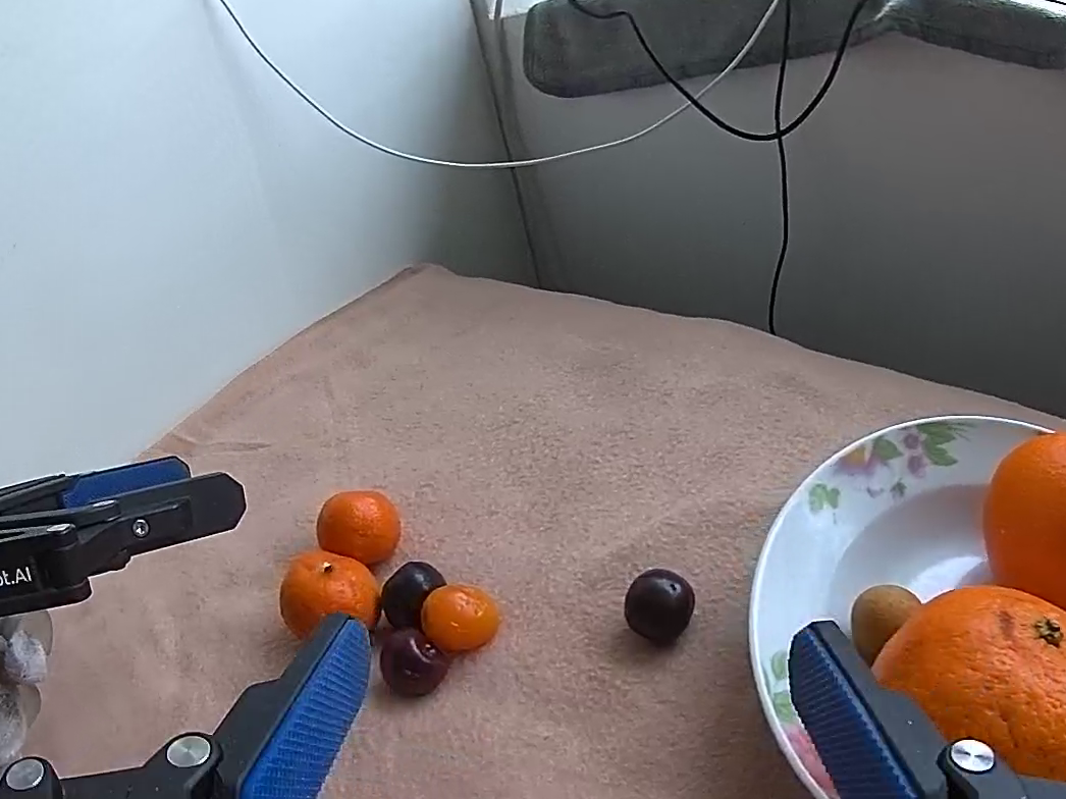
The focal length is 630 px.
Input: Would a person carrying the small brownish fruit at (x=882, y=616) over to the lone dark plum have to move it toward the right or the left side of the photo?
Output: left
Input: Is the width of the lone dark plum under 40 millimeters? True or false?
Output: true
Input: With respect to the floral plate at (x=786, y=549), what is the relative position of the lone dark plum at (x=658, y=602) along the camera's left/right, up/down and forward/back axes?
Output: left: 41 millimeters, down: 18 millimeters, forward: 10 millimeters
